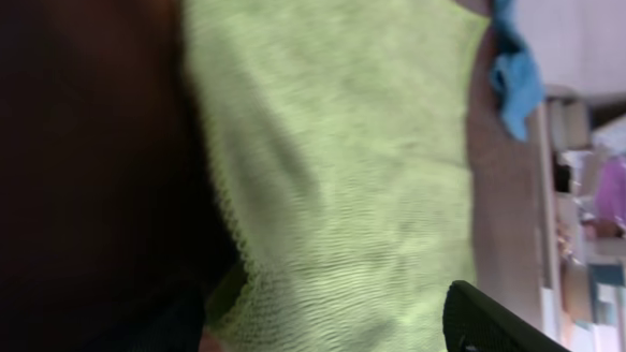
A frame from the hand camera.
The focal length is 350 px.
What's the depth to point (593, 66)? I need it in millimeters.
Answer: roughly 922 mm
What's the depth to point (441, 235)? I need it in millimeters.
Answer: roughly 269 mm
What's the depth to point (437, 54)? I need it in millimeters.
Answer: roughly 294 mm
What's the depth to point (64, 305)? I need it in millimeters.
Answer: roughly 83 mm
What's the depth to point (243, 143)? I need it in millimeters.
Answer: roughly 121 mm
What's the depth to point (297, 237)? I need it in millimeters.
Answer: roughly 140 mm
